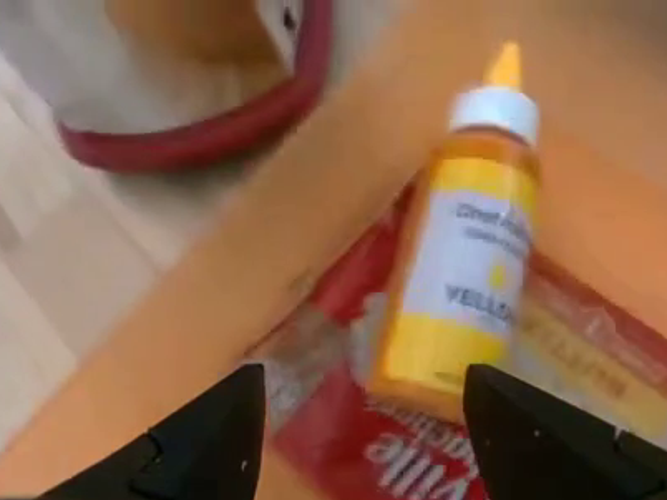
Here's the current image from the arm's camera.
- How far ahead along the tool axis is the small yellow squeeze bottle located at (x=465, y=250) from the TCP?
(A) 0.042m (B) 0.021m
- (A)
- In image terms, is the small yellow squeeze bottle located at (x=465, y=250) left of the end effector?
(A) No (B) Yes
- (A)
